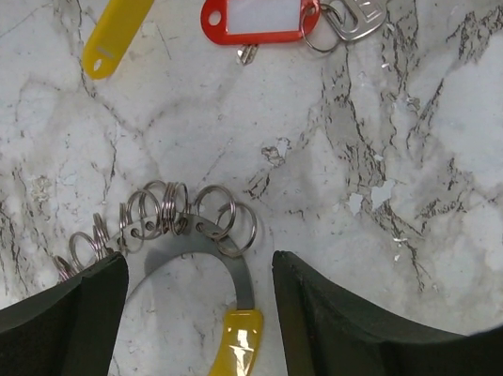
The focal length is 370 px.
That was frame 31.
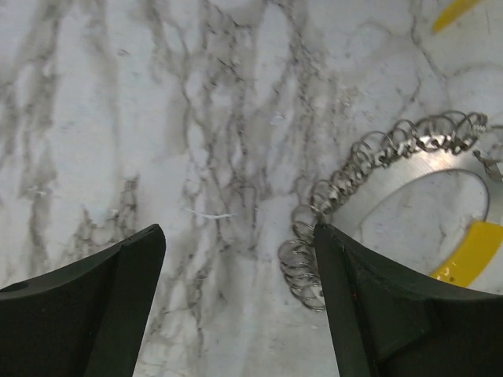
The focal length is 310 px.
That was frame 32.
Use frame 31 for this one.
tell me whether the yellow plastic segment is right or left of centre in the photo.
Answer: left
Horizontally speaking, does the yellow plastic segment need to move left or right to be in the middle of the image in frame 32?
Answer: left
